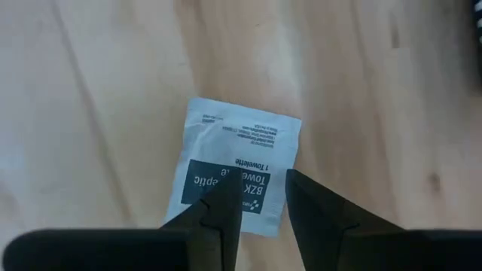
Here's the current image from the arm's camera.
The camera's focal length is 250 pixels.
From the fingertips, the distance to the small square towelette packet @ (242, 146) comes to 1.9 cm.
